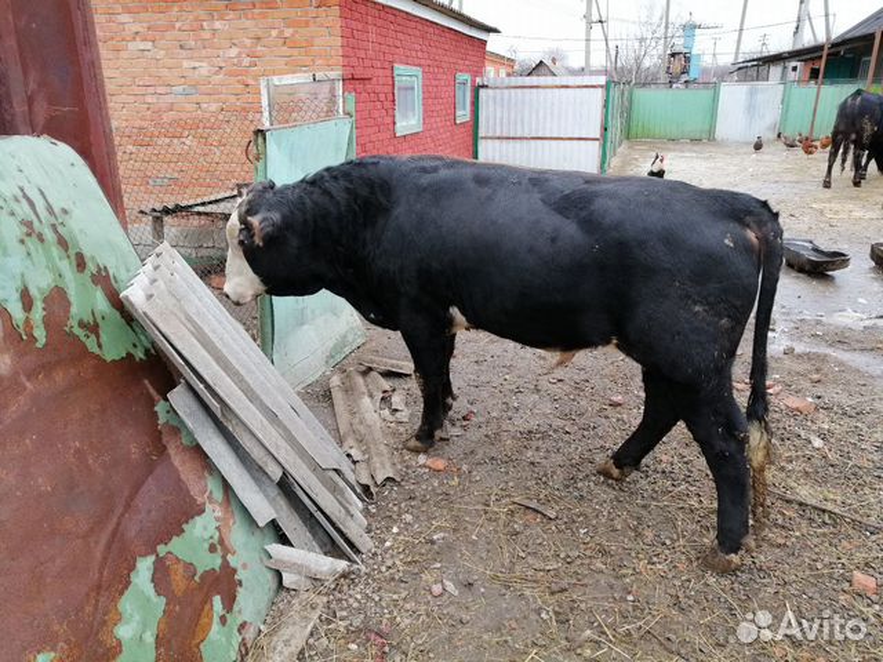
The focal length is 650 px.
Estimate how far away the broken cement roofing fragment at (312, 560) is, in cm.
275.2
